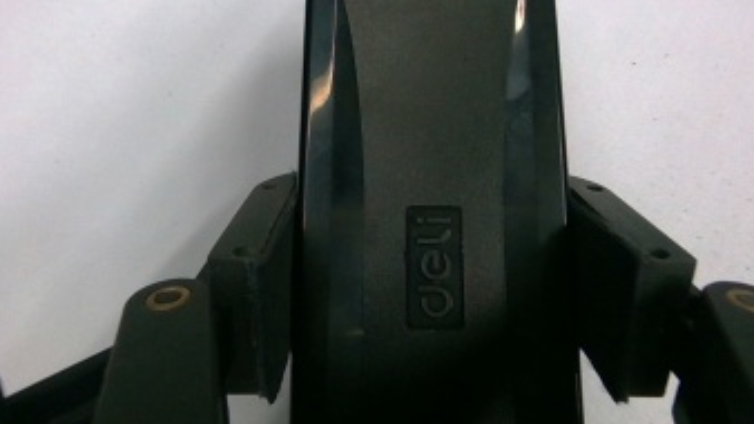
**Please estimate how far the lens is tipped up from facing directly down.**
11°

